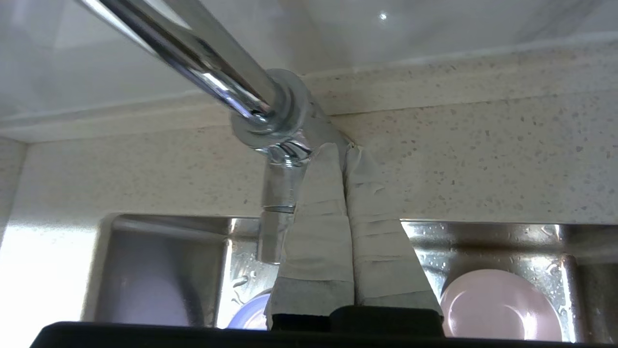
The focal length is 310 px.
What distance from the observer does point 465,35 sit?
0.627ft

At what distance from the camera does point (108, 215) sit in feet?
1.11

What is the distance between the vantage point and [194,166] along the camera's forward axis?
0.31 m

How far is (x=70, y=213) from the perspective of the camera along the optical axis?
0.36 metres

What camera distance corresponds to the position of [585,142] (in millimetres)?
200

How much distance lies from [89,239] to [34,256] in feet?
0.29

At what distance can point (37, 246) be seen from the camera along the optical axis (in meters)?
0.36

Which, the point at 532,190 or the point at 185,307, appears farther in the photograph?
the point at 185,307

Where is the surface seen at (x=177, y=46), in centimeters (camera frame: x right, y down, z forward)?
(-4.6, -4.5, 10.7)

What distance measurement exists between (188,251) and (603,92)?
18.67 inches

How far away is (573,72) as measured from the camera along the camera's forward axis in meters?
0.20

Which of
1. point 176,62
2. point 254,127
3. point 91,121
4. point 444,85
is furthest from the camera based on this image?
point 91,121

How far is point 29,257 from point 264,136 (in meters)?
0.39

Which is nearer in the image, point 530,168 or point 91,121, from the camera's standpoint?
point 530,168

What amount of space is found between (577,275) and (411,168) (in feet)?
0.91

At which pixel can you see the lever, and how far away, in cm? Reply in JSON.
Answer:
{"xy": [278, 212], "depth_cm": 18.9}

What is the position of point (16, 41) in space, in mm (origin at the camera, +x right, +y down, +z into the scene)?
(-212, -96, 223)

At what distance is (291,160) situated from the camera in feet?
0.59
